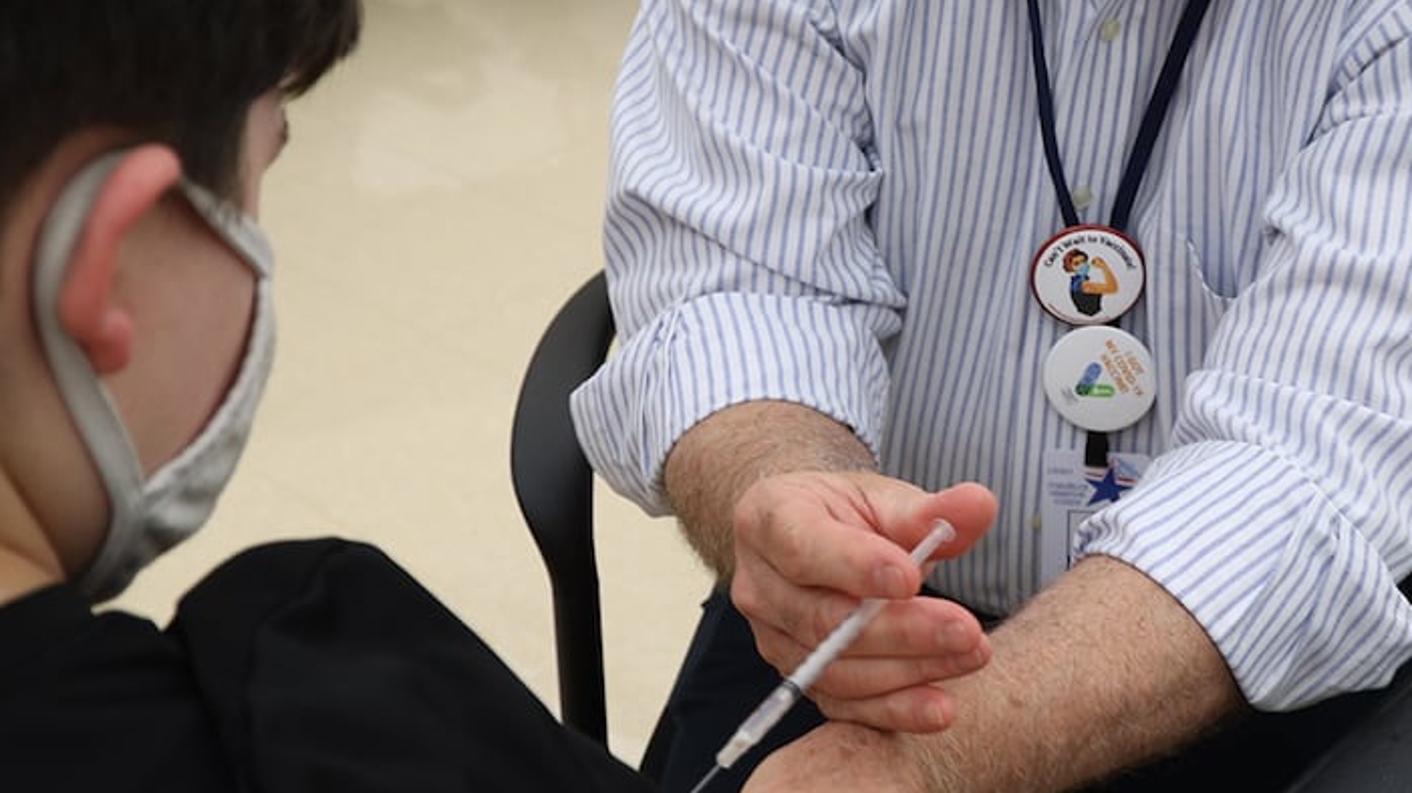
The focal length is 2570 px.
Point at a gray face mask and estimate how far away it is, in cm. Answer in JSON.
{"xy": [105, 425], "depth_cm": 66.8}
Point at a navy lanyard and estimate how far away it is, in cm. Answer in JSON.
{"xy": [1163, 77], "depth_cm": 113.5}
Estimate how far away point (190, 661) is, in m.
0.660
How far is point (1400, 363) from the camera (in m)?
1.041
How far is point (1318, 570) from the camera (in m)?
0.988
